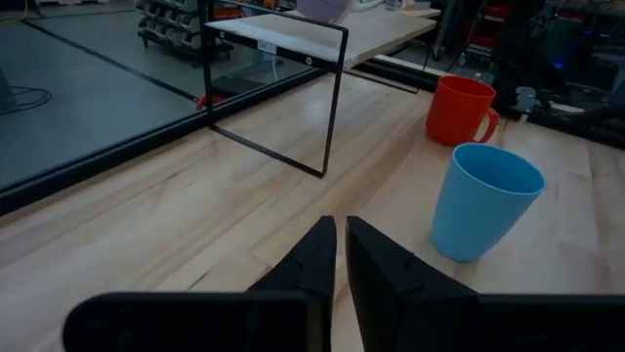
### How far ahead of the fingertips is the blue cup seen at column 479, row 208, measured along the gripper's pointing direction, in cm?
14.4 cm from the fingertips.

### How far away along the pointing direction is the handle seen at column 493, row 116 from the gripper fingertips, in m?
0.355 m ahead.

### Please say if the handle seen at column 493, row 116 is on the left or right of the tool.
Right!

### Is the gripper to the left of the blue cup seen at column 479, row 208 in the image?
yes

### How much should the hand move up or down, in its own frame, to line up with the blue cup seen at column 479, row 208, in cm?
It's 5.8 cm down.

